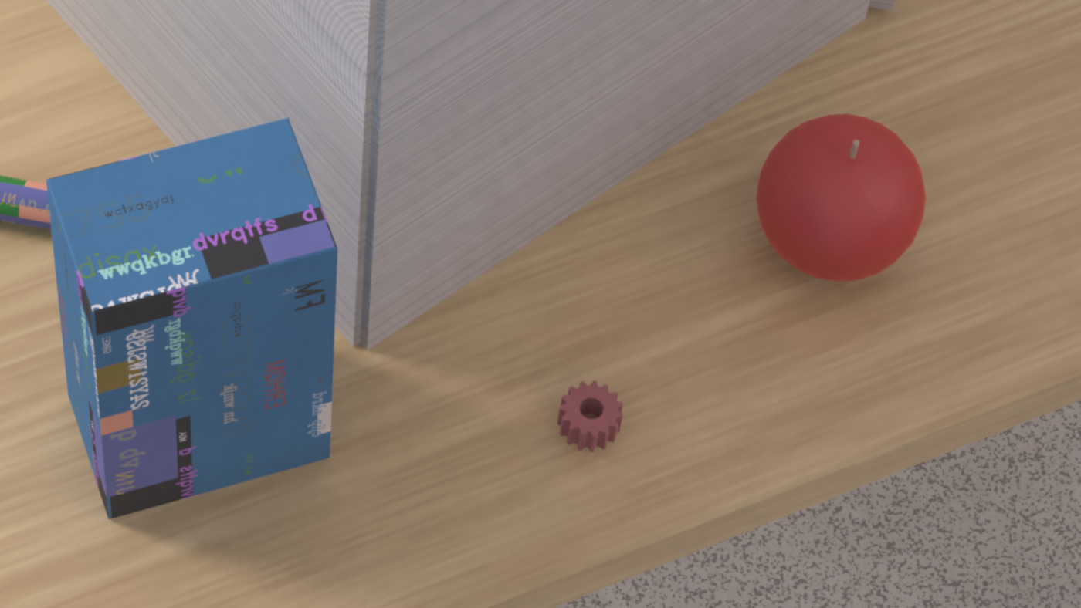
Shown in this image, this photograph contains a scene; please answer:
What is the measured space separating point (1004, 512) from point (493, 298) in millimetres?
786

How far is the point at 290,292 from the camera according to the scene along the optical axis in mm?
1230

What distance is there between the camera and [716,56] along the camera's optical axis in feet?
4.60

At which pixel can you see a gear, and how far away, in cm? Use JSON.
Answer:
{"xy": [593, 405], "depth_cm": 136.8}

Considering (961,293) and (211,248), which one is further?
(961,293)

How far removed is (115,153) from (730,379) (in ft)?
0.90

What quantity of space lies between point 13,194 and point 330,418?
171 mm

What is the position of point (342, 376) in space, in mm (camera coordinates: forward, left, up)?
(1374, 80, -30)

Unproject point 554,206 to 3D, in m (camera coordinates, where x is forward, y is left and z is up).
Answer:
(1.402, -0.006, 0.040)

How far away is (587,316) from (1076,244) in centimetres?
21.1

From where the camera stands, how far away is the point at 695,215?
1425 millimetres

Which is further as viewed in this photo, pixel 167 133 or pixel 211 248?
pixel 167 133

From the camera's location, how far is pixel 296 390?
1.29 metres

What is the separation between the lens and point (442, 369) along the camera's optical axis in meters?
1.38

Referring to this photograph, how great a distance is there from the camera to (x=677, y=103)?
4.627 feet

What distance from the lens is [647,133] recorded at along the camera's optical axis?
141.2 centimetres

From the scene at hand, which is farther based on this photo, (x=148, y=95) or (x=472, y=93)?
(x=148, y=95)

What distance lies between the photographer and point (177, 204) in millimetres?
1218
